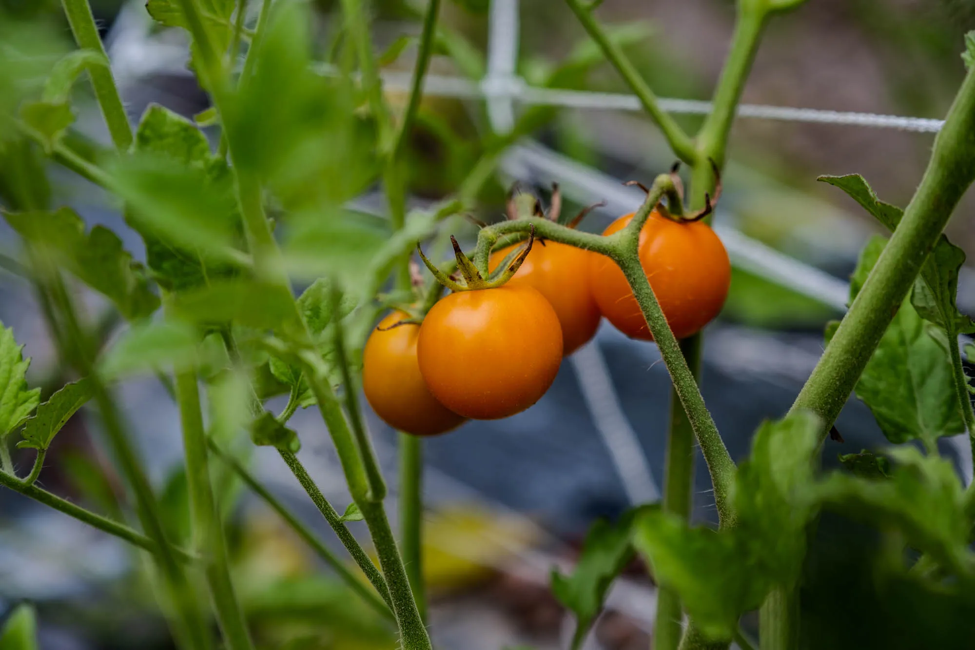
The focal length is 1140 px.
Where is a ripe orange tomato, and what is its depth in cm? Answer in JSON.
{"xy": [669, 276], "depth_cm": 25.4}
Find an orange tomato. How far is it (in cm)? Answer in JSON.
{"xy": [490, 350], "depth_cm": 23.5}
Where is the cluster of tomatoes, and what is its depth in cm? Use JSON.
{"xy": [535, 326], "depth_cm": 23.9}
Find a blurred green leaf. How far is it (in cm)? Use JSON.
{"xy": [753, 538], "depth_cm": 19.3}
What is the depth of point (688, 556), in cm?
19.2
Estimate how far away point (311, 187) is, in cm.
16.9
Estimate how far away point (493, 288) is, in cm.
24.4
